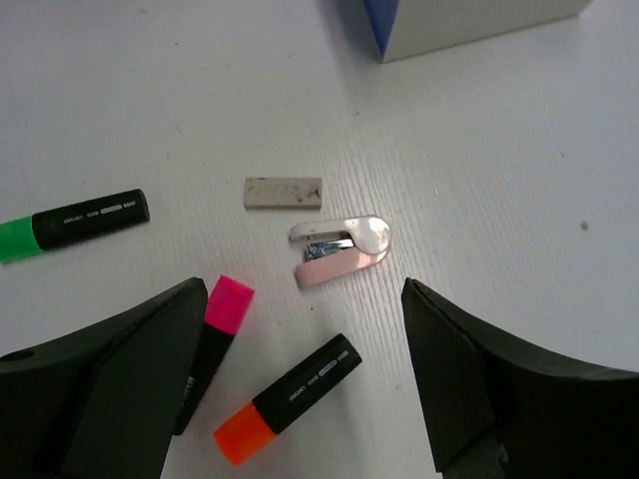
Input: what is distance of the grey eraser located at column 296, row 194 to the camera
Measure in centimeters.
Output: 27.4 cm
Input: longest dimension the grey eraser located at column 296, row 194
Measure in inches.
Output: 2.1 in
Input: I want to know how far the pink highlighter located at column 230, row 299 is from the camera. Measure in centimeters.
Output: 25.8 cm
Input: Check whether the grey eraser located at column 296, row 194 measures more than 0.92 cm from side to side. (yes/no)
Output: Yes
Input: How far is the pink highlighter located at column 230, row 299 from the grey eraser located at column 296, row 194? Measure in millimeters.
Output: 85 mm
